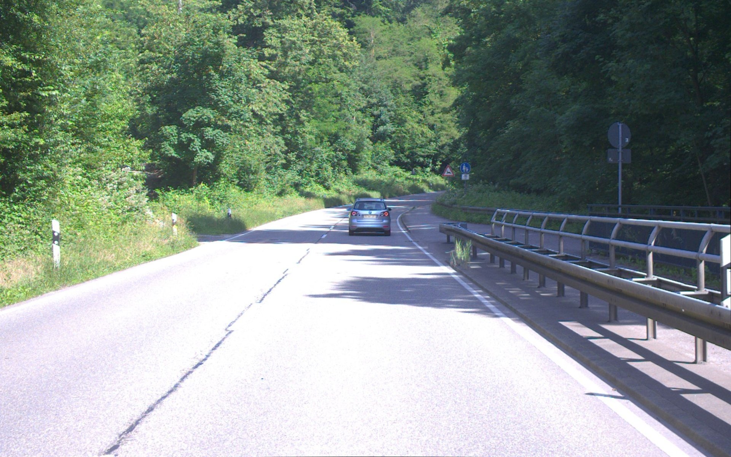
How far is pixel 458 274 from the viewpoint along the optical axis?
2639 cm

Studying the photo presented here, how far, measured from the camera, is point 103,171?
42.3 metres

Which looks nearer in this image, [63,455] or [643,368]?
[63,455]

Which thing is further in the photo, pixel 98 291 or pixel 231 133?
pixel 231 133

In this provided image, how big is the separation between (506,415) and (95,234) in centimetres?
2369

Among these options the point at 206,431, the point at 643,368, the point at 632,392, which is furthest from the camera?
the point at 643,368

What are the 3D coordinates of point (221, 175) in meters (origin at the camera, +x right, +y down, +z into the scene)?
(-6.99, -2.38, 64.52)

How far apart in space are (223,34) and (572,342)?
4873 centimetres

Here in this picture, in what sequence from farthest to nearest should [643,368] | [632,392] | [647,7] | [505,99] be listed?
1. [505,99]
2. [647,7]
3. [643,368]
4. [632,392]

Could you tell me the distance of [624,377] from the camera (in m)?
10.9

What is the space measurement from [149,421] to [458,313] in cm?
925

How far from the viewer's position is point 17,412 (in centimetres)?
952

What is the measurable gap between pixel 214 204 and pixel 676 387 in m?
51.4

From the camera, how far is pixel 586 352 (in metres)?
12.8

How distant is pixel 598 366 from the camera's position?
12.1m

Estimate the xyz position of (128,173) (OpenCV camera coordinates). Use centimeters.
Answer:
(-824, -176, 4572)

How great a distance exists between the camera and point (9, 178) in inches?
911

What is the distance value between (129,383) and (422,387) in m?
2.50

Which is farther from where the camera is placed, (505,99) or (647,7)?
(505,99)

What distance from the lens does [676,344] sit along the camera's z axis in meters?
13.0

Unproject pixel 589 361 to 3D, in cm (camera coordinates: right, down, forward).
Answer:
(217, 131, 1250)

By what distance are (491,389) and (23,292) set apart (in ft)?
36.7

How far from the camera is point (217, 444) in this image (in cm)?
839
